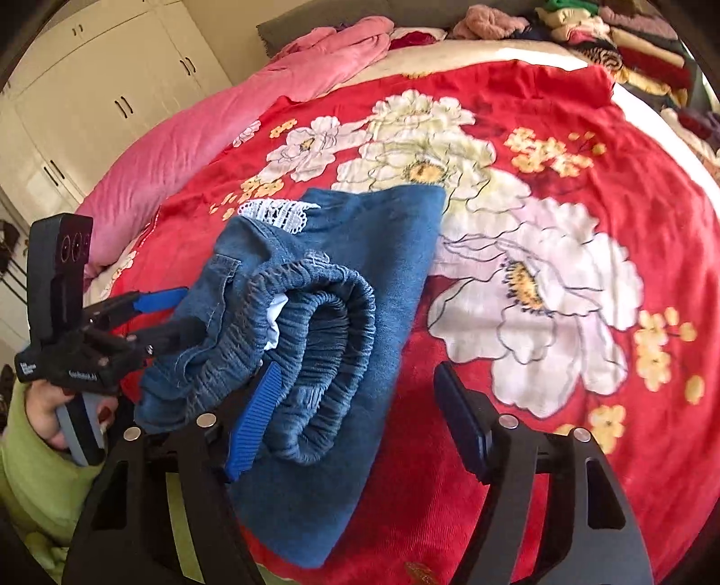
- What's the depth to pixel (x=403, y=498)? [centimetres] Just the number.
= 9.6
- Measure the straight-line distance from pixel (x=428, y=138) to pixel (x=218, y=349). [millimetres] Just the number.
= 271
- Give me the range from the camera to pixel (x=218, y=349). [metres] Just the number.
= 0.117
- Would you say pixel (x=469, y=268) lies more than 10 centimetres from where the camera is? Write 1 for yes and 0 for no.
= 1
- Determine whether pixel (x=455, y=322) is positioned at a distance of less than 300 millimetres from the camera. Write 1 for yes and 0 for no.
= 1
